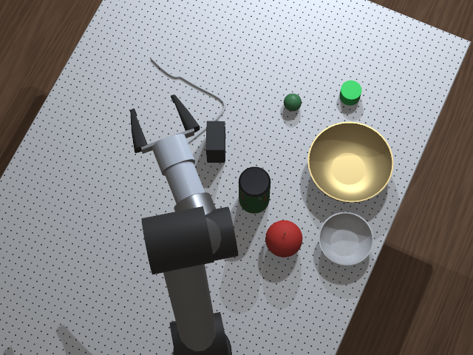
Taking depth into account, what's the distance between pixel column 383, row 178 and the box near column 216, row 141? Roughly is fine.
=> About 0.4 metres
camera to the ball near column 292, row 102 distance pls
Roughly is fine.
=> About 2.2 metres
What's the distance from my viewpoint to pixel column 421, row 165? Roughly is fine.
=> About 3.0 metres
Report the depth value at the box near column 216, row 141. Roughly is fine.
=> About 2.1 metres
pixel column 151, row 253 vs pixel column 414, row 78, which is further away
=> Pixel column 414, row 78
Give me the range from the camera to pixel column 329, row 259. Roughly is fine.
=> About 2.1 metres
